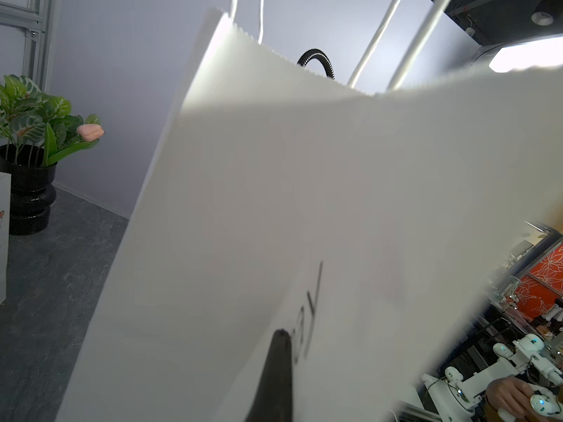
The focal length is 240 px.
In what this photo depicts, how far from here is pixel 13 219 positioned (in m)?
0.54

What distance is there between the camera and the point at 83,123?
56.9 centimetres

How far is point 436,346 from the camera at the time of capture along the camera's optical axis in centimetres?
6.5

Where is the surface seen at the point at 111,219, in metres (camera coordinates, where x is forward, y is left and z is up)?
(0.734, 0.522, -0.023)

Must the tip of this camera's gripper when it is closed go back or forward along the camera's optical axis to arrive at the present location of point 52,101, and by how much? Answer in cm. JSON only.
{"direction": "forward", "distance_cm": 42.5}

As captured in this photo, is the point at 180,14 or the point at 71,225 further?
the point at 71,225

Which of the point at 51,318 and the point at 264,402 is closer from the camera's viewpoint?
the point at 264,402

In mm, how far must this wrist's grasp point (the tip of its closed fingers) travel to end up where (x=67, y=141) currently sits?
671

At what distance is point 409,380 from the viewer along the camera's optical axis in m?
0.07

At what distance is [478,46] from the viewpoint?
629 millimetres

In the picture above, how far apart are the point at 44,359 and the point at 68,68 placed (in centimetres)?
65.4

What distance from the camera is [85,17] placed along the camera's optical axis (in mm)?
591

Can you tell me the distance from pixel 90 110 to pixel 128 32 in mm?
227

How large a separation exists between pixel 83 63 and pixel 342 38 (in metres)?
0.69

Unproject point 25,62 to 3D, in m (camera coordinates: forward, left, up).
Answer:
(0.603, 0.649, 0.354)

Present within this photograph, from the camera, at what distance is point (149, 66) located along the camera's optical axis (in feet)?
2.09

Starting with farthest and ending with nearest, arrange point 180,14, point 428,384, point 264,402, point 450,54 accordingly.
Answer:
point 428,384, point 450,54, point 180,14, point 264,402

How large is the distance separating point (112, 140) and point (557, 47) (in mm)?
1063

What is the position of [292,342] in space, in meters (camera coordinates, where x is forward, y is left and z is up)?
(0.089, -0.004, -0.046)

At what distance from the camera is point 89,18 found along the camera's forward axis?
59.2 cm

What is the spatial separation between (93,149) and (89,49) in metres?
0.25

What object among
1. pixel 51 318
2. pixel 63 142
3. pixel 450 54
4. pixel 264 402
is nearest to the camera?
pixel 264 402

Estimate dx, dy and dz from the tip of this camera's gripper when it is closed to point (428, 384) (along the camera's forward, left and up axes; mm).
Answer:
(767, -534, -544)

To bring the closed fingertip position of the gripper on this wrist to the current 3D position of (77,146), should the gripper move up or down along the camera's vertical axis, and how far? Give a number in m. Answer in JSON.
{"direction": "up", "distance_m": 0.184}

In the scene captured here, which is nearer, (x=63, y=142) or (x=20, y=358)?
(x=20, y=358)

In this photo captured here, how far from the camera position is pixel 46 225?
61.0 cm

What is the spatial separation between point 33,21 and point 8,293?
58.0cm
